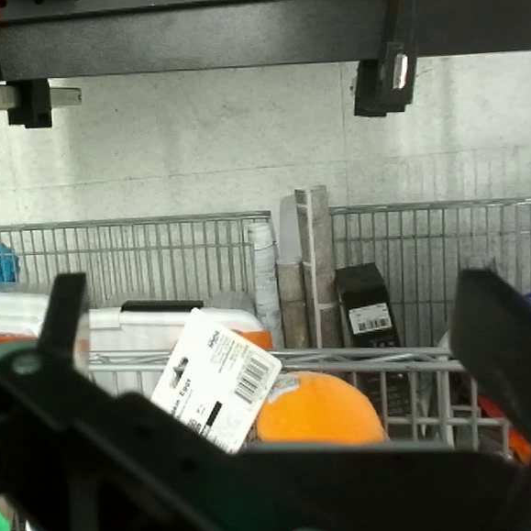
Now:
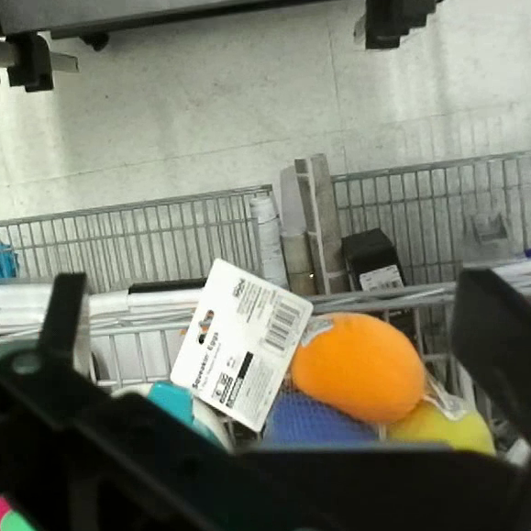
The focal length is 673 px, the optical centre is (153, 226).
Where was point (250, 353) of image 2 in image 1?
[220, 403]
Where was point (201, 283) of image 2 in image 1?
[189, 310]
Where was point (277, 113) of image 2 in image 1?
[283, 139]
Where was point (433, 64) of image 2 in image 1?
[441, 103]
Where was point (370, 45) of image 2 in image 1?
[357, 112]
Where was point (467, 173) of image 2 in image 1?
[465, 215]
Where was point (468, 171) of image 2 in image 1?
[466, 213]
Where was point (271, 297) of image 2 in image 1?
[242, 351]
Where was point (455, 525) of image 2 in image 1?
on the gripper
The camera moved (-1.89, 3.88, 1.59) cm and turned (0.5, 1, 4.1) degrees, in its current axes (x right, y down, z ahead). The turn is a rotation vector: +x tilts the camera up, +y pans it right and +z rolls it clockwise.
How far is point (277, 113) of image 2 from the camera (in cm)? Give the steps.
Match in image 1: (283, 139)
Lens distortion: small
Corrected for the turn = (283, 139) rotated by (-0.5, -1, -4.1) degrees = (264, 137)
Disparity in y = 137 − 113 = 24 px
Pixels from centre = 137 − 226 = -89 px
Depth = (focal length × move down − pixels from centre × move ahead) ÷ disparity = (673 × 3.88 − (-89) × 1.59) ÷ 24 = (2611.24 − (-141.51)) ÷ 24 = 2752.75 ÷ 24 = 114.7 cm
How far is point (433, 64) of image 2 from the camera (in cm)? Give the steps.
Match in image 1: (441, 103)
Lens distortion: small
Corrected for the turn = (441, 103) rotated by (-0.5, -1, -4.1) degrees = (418, 90)
Disparity in y = 90 − 64 = 26 px
Pixels from centre = 90 − 226 = -136 px
Depth = (focal length × move down − pixels from centre × move ahead) ÷ disparity = (673 × 3.88 − (-136) × 1.59) ÷ 26 = (2611.24 − (-216.24)) ÷ 26 = 2827.48 ÷ 26 = 108.7 cm
